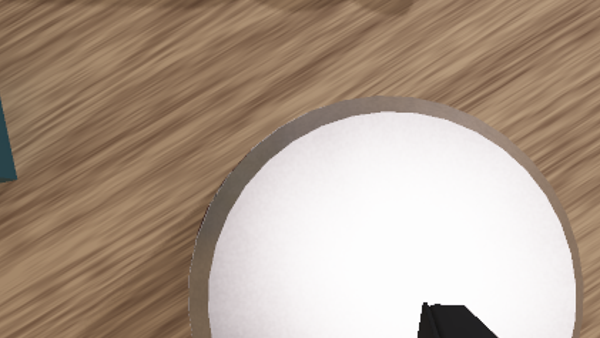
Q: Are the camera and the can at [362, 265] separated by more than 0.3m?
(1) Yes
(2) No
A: 2
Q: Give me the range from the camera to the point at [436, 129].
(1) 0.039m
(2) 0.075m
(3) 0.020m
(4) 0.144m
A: 4
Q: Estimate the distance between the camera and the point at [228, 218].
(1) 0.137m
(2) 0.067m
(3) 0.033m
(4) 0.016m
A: 1
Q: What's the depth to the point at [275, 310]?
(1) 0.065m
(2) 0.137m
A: 2
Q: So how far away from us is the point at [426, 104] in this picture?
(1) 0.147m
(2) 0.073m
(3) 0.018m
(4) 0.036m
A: 1
